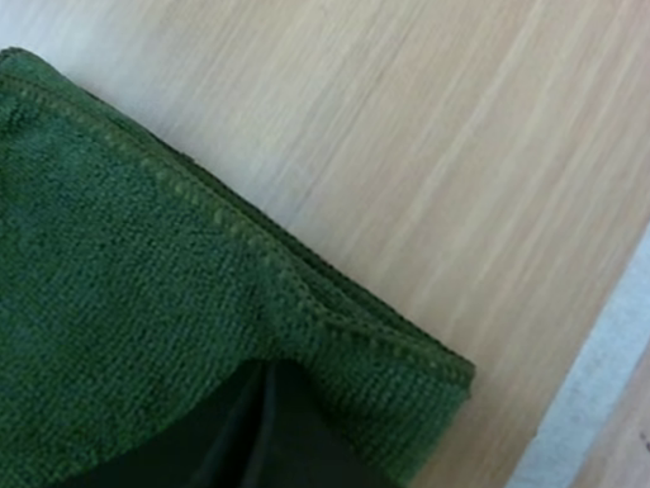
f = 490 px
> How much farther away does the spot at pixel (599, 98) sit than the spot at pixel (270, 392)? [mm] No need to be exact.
27 mm.
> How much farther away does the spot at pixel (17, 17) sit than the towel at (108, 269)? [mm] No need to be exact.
47 mm.
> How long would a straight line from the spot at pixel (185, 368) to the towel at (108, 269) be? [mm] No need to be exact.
32 mm.
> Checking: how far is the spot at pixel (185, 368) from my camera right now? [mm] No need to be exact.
117 mm.
